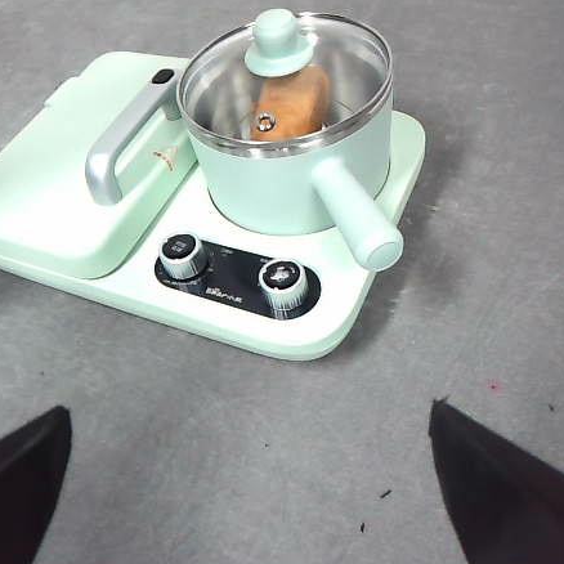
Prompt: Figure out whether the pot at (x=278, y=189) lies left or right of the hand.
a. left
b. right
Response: b

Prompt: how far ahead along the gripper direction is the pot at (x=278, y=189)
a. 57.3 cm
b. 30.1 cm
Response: b

